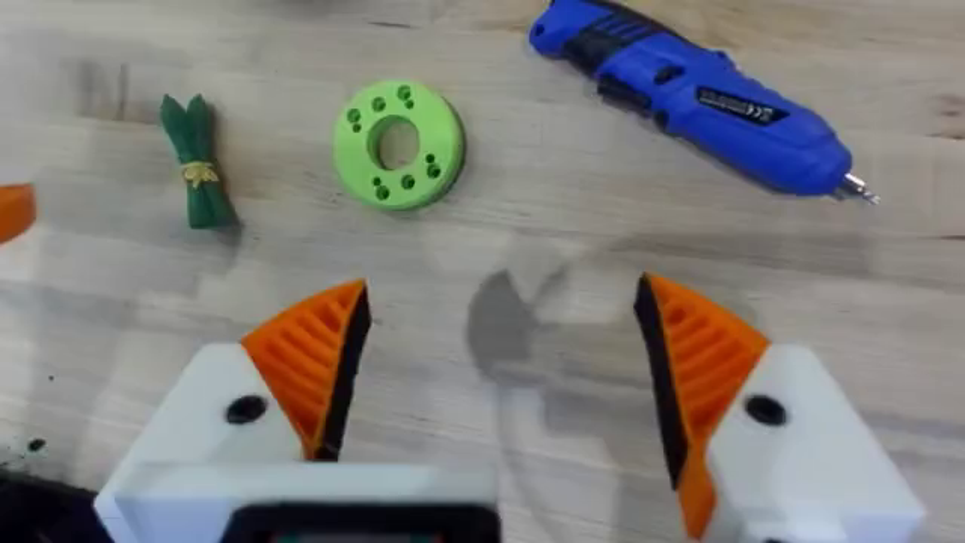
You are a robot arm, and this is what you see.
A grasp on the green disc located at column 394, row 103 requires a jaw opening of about 9 cm.
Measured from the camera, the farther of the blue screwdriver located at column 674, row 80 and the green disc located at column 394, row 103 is the green disc.
